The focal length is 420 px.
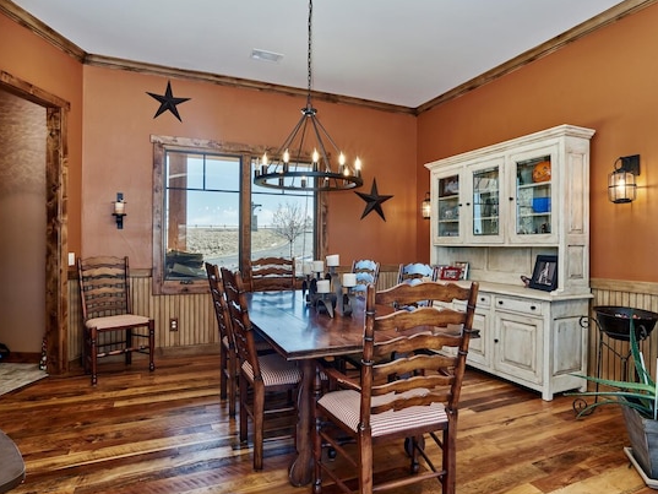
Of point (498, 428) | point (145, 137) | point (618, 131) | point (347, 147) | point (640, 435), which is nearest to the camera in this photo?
point (640, 435)

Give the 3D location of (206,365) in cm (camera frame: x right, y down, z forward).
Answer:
(-126, 123, 434)

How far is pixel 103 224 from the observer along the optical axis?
4471mm

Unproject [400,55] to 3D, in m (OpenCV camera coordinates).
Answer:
(0.73, -1.96, 4.31)

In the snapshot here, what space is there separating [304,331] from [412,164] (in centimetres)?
423

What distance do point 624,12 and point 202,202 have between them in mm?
4333

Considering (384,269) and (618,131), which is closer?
(618,131)

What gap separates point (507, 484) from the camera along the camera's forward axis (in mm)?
2206

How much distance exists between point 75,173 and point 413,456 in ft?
13.3

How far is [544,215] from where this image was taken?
3661mm

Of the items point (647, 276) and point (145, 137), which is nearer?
point (647, 276)

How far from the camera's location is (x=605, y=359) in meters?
3.45

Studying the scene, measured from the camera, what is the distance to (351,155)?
5535 millimetres

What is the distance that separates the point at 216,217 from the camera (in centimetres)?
492

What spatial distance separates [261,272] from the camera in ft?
14.1

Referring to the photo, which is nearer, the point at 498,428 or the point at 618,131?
the point at 498,428

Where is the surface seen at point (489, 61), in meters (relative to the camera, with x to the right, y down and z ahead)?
(1.70, -1.95, 4.42)

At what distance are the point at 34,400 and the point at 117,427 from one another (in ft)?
3.38

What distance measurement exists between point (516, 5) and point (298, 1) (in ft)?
5.73

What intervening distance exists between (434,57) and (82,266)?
4146 millimetres

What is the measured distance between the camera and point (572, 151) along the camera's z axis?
11.4 ft

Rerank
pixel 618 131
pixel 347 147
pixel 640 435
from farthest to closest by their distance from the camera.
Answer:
pixel 347 147 → pixel 618 131 → pixel 640 435

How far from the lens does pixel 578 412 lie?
10.2 feet
